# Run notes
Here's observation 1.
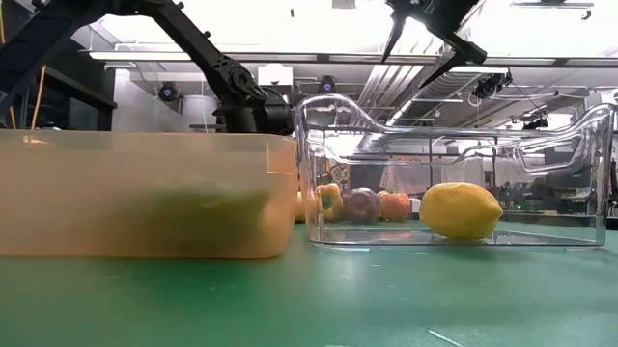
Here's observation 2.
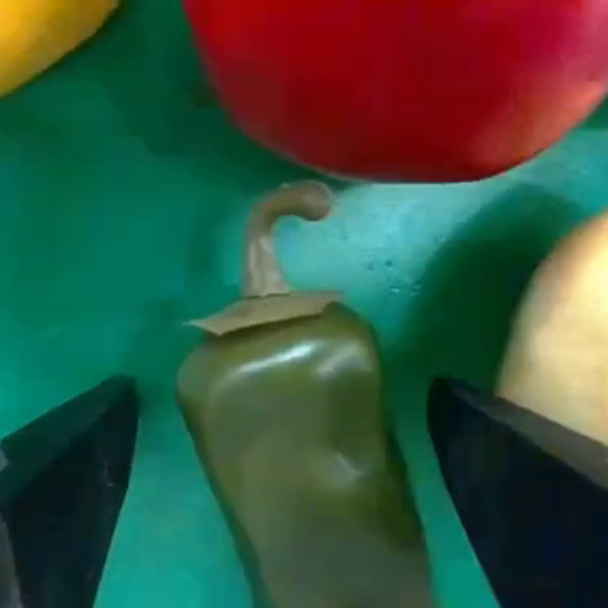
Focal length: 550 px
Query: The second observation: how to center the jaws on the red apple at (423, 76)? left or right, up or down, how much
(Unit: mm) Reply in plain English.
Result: Move the gripper 11 millimeters to the right and 59 millimeters up.
